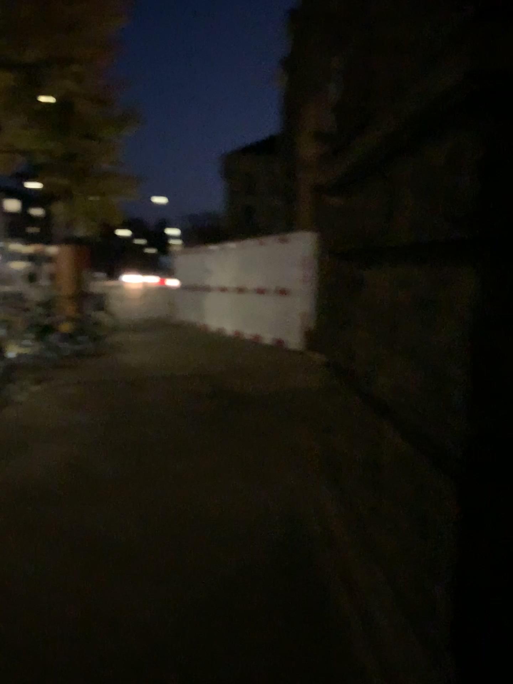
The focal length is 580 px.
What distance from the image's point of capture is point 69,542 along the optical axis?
9.48ft

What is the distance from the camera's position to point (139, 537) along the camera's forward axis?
294cm

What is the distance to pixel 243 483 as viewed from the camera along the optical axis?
3729 mm

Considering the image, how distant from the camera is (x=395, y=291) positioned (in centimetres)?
189

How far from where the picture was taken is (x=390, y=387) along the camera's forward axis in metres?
1.90

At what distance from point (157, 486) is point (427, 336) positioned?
2550 mm

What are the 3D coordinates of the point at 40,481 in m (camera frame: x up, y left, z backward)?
(-0.96, 1.41, -3.78)

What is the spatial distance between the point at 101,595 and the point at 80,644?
31 cm

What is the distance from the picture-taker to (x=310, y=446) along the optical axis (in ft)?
14.9

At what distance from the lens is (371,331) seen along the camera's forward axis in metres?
2.16

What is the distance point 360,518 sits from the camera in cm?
233

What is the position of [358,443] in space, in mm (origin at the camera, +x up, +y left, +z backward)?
(-450, -424, -2385)

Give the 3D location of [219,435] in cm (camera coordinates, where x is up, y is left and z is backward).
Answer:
(-85, 31, -488)

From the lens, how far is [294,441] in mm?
4727
